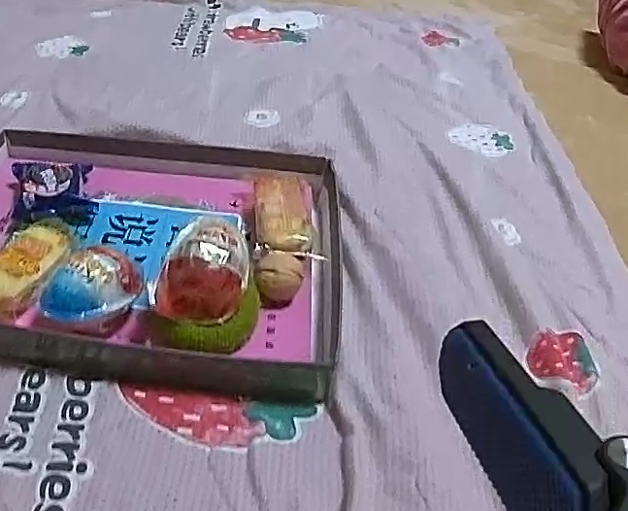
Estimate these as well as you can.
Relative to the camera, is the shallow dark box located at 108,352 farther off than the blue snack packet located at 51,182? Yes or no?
No.
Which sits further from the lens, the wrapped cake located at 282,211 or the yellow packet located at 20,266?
The wrapped cake.
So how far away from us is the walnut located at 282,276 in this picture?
About 402 millimetres.
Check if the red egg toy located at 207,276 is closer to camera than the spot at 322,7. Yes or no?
Yes.
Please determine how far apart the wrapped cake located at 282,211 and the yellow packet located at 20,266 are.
About 198 millimetres.
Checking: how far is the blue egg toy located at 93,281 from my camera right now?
About 345 millimetres.
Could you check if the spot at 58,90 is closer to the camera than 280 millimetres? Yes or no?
No.
